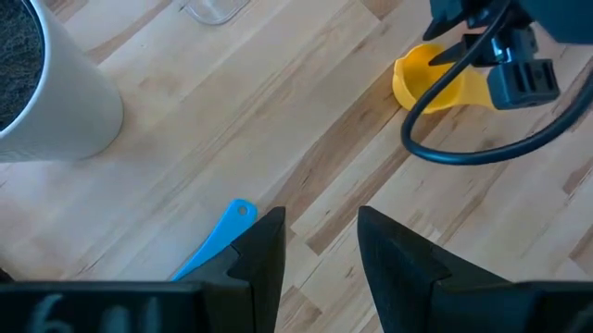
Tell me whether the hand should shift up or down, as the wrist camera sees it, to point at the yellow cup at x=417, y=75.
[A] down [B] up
[B] up
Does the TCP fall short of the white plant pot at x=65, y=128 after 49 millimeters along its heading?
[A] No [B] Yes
[B] Yes
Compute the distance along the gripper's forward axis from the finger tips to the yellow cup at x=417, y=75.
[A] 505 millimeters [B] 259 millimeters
[B] 259 millimeters
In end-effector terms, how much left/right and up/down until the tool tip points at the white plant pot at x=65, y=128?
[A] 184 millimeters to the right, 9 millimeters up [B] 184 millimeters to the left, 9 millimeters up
[B] 184 millimeters to the left, 9 millimeters up
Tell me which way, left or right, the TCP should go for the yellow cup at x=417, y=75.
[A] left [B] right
[B] right
